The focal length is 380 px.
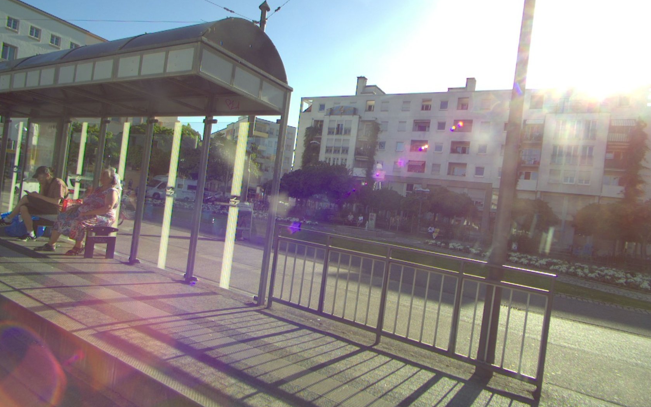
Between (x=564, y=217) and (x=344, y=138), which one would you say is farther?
(x=344, y=138)

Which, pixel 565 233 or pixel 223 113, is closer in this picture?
pixel 223 113

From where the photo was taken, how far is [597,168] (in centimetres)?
4256

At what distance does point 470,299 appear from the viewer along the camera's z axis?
27.6 feet

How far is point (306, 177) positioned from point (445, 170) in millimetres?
24488

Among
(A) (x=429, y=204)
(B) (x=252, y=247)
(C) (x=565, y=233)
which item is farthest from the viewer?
(C) (x=565, y=233)

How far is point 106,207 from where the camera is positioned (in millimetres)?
5912

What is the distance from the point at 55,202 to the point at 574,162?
179ft

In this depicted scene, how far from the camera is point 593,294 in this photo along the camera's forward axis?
10.7 metres

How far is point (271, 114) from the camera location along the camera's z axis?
181 inches

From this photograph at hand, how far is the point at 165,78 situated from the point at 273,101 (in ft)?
3.80

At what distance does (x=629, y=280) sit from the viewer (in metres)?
14.2

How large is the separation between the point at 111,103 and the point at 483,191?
4983 centimetres

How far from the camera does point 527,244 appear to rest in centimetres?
2876

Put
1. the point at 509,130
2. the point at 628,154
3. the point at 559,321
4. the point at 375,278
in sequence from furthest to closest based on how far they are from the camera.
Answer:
the point at 628,154, the point at 375,278, the point at 559,321, the point at 509,130

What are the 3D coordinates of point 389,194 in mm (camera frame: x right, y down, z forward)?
(8103, -1087, 48371)

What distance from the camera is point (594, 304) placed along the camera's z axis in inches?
363

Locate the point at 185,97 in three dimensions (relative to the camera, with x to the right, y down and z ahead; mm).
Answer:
(-2011, -1470, 5561)

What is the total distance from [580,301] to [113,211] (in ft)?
34.2

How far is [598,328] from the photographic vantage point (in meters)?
7.07

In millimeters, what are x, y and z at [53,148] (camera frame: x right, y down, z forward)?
(-5129, -999, 7261)

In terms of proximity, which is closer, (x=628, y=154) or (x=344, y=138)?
(x=628, y=154)

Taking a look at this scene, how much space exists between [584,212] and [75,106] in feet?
143
